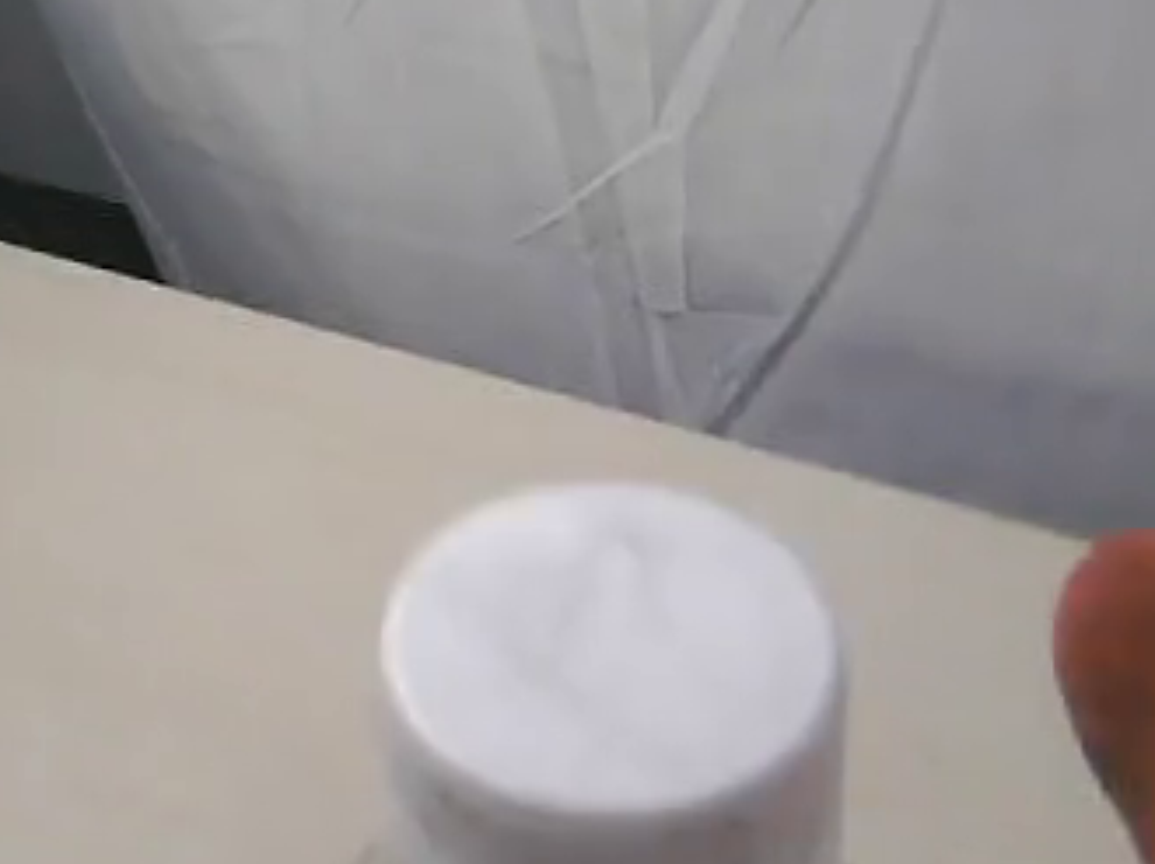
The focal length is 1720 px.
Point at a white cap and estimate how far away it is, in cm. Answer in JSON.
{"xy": [614, 662], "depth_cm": 13.6}
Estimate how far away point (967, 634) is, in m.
0.471
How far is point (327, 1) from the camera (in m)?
0.642
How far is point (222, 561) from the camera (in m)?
0.515
